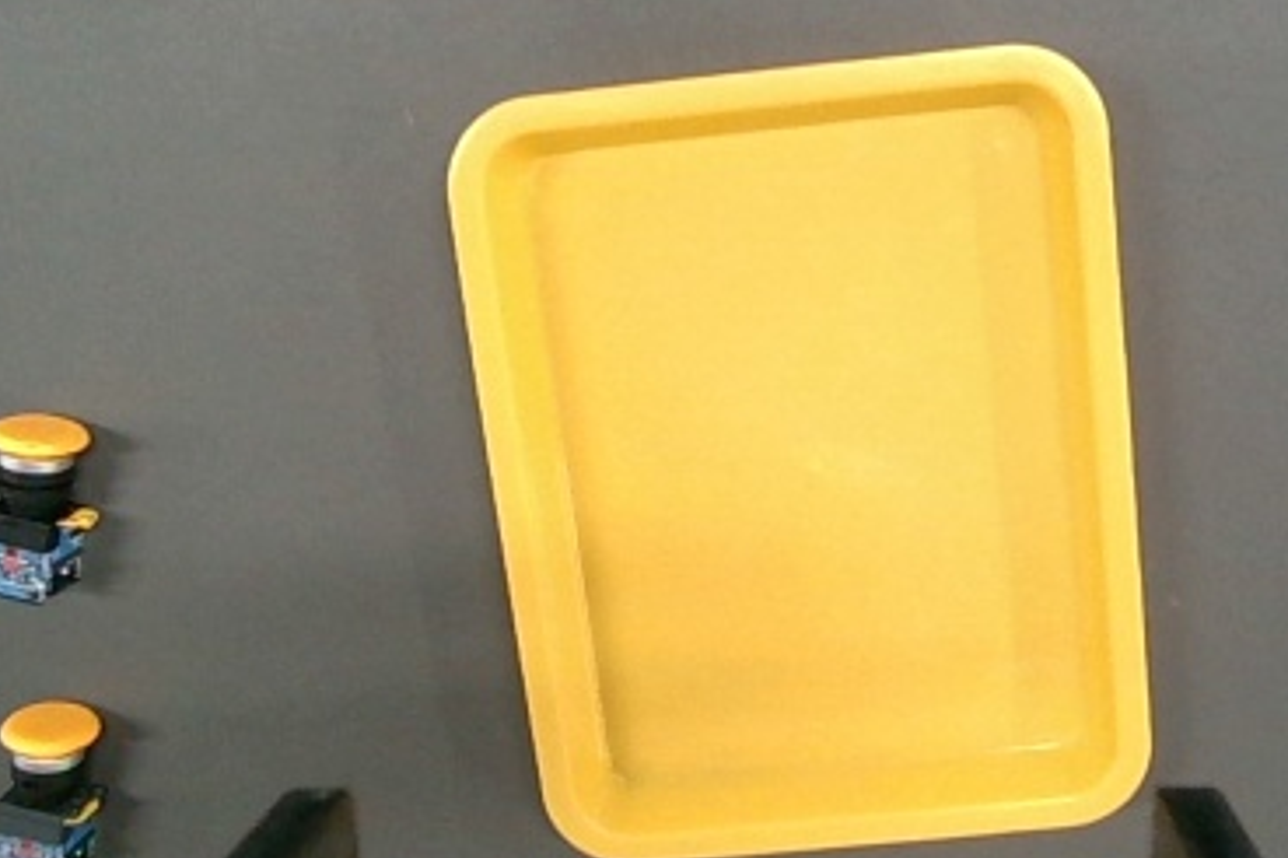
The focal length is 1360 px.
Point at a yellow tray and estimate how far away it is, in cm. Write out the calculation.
Location: (796, 309)
Edge pixels: (769, 70), (849, 843)
Size in the image = sqrt((849 - 769)**2 + (843 - 70)**2) = 777 px
Physical size ~ 33.7 cm
Depth = focal length * physical size / size in the image = 1360 * 33.7 / 777 = 59.0 cm
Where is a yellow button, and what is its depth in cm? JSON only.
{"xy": [26, 432], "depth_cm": 58.3}
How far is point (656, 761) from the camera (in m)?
0.620
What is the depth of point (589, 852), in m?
0.599
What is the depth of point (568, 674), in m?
0.595
